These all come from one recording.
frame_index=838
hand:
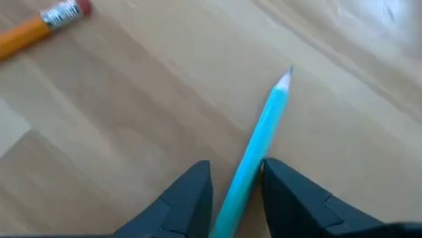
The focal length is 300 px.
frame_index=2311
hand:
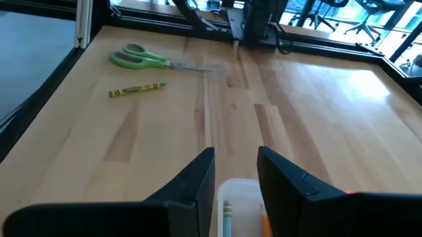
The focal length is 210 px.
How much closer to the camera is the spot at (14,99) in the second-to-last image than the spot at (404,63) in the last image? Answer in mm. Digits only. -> 2618
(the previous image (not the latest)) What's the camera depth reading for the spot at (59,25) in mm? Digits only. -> 100
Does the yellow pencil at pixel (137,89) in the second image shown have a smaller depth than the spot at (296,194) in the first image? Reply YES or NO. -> NO.
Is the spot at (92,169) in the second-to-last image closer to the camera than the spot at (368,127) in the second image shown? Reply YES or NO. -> YES.
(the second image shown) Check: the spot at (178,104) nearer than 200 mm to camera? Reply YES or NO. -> NO.
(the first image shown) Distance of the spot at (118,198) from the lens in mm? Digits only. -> 88
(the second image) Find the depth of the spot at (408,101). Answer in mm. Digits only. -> 480
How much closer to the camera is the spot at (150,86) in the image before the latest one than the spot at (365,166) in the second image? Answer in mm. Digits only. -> 219
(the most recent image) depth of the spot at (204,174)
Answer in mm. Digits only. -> 74
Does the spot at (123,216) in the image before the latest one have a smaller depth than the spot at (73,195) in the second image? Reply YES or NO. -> YES.
